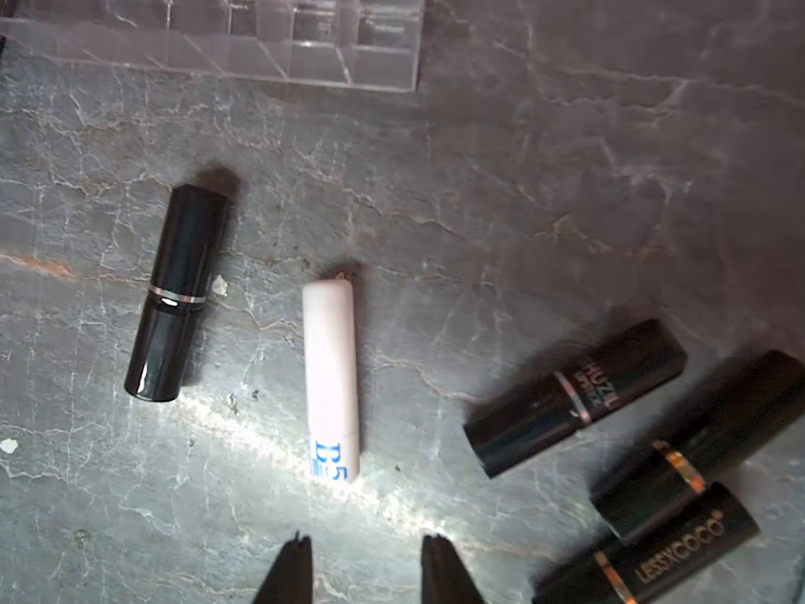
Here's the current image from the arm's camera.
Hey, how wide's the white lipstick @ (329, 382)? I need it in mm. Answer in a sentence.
Side to side, the width of the white lipstick @ (329, 382) is about 19 mm.
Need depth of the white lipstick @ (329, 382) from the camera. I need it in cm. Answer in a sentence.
The white lipstick @ (329, 382) sits 17.1 cm from the camera.
